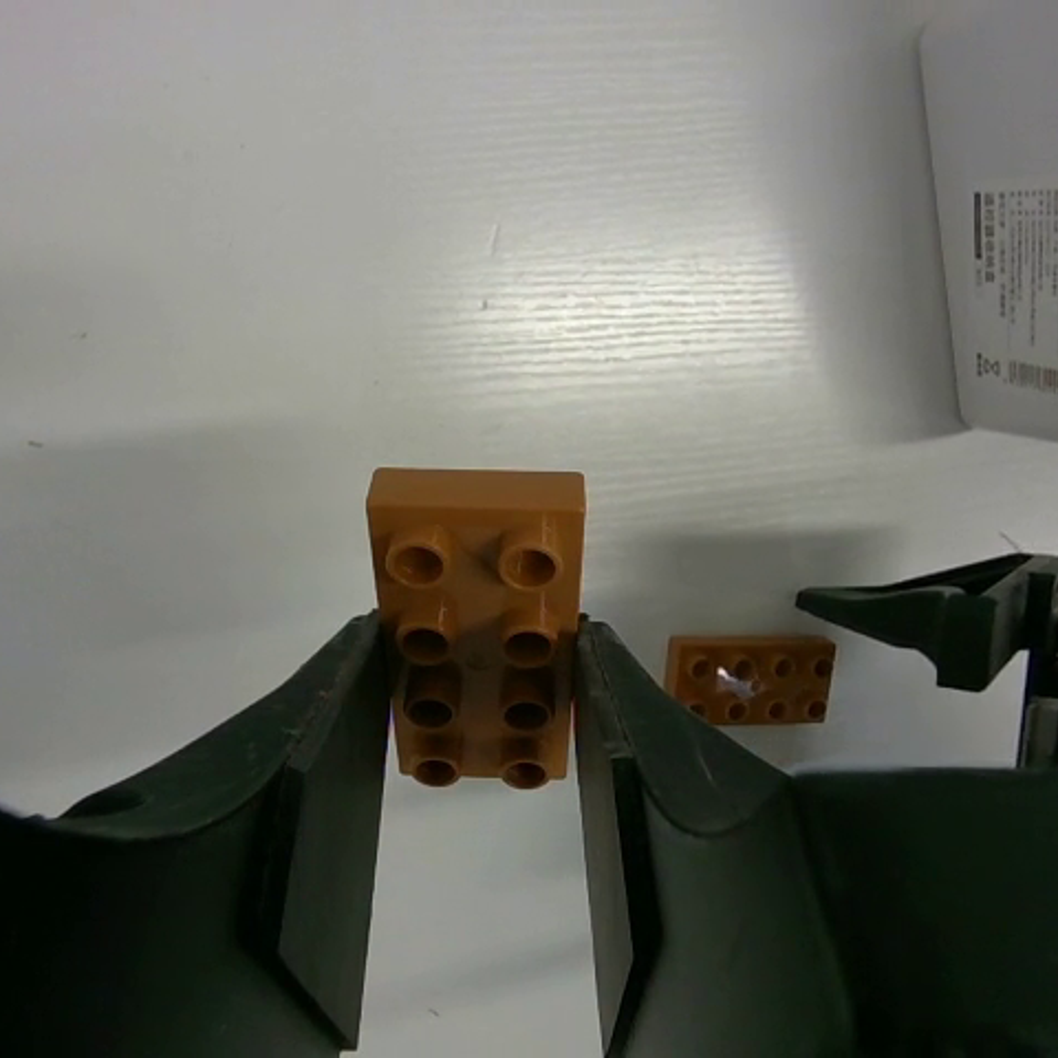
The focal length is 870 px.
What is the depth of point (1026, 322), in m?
0.28
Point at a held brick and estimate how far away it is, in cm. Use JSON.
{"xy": [474, 532], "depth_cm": 12.8}
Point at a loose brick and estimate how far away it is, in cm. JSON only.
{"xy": [754, 677], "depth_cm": 31.1}
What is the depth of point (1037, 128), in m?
0.25
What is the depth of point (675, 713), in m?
0.10
